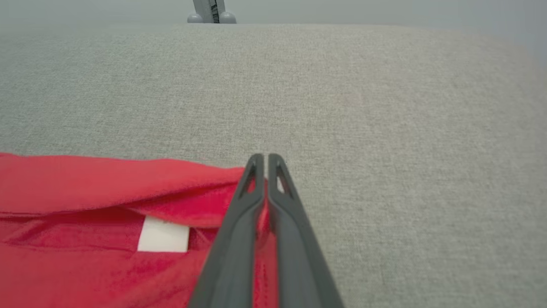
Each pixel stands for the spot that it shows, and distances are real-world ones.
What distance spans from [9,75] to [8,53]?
0.061m

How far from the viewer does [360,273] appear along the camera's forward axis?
0.435 feet

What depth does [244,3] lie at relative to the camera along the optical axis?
55.9cm

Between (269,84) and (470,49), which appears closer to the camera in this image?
(269,84)

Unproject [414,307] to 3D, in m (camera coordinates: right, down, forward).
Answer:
(0.071, 0.077, 0.125)

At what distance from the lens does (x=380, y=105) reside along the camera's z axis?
20.6 cm

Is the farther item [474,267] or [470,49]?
[470,49]

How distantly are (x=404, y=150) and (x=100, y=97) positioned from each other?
253mm

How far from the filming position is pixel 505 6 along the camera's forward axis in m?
0.519

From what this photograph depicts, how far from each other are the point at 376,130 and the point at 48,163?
0.764 ft

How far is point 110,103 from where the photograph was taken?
0.206 meters

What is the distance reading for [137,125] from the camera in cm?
19.0

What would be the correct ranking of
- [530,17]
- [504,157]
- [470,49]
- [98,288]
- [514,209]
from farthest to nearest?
[530,17] → [470,49] → [504,157] → [514,209] → [98,288]

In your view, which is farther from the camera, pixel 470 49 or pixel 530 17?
pixel 530 17

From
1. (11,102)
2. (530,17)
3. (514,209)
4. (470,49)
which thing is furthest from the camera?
(530,17)

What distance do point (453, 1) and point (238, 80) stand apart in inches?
23.02

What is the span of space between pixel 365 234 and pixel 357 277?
2.5cm

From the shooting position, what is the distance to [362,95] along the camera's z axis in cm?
21.3

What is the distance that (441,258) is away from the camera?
5.41 inches

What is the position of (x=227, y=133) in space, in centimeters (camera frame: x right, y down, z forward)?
(-3.4, -1.5, 18.5)

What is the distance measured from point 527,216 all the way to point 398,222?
0.283 ft

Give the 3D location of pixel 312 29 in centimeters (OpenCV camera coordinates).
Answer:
(4.7, -14.9, 29.2)

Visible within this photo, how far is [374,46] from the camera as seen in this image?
0.866ft
